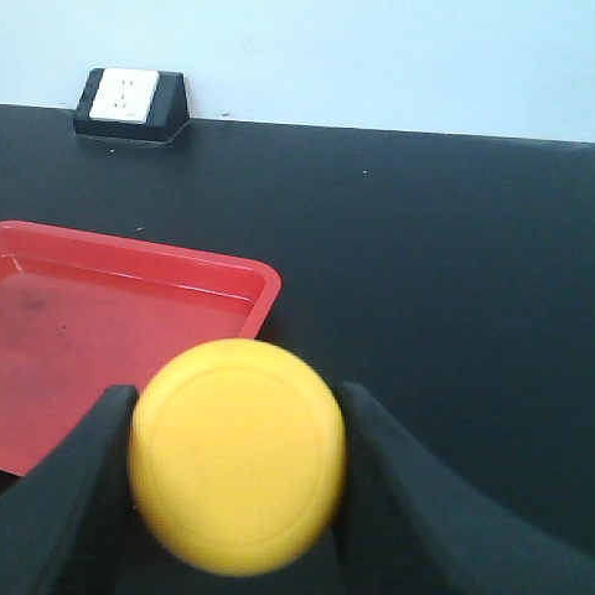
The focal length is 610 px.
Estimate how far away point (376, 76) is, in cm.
81.2
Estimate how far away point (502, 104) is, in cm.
78.6
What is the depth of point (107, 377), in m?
0.495
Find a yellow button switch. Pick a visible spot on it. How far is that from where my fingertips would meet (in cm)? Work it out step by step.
Where the fingertips would meet: pixel (232, 431), depth: about 12.0 cm
Yellow button switch: pixel (238, 439), depth: about 10.3 cm
Ahead = object depth - fingertip depth = 10.3 - 12.0 = -1.7 cm
Right of the fingertips: about 0.1 cm
Down from the fingertips: about -0.3 cm
Total distance = sqrt(ahead^2 + right^2 + down^2) = sqrt((-1.7)^2 + 0.1^2 + (-0.3)^2) = 1.7 cm
